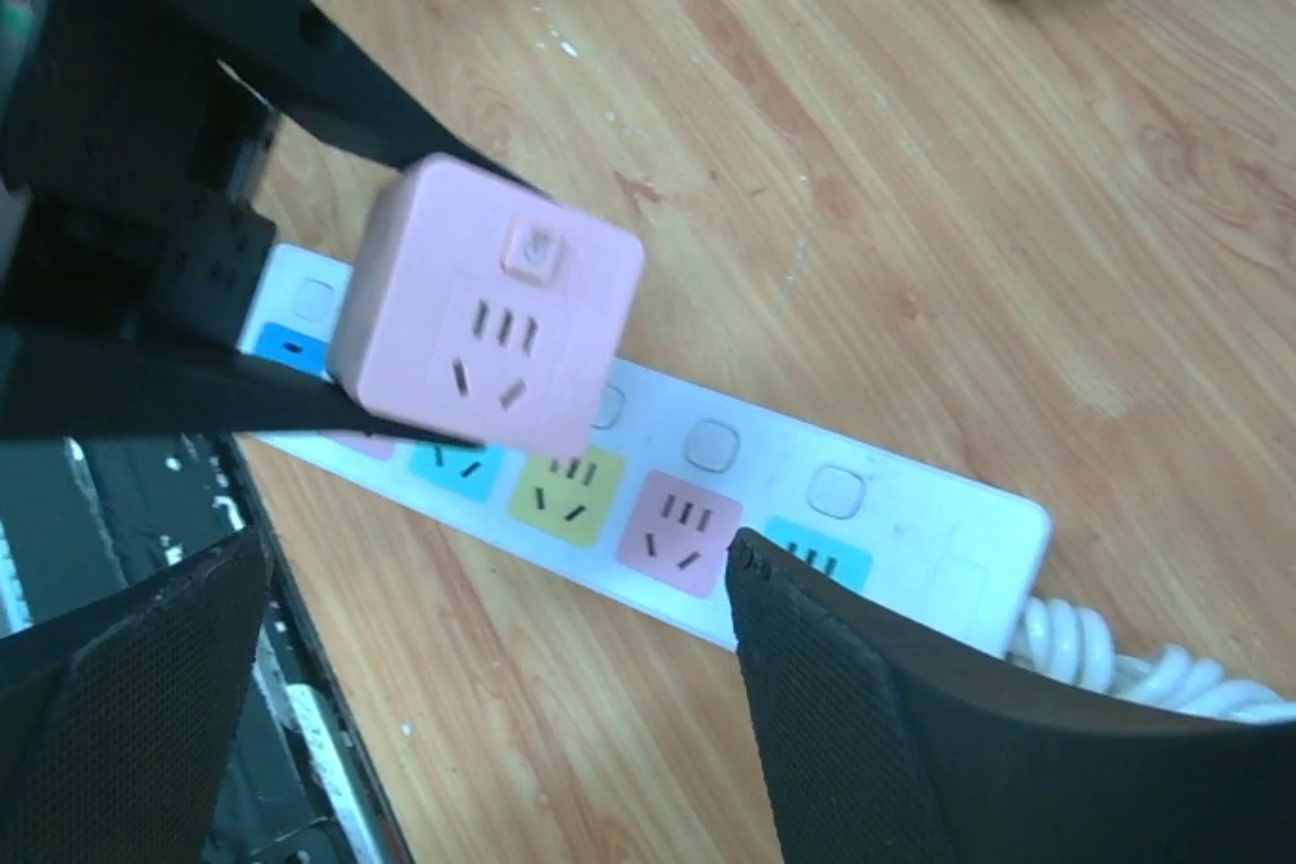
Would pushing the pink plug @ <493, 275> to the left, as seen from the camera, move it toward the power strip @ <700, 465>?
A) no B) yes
A
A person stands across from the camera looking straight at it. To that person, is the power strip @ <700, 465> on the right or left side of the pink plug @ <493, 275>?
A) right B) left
B
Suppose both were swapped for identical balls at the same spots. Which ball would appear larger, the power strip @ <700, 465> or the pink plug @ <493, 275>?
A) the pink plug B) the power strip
A
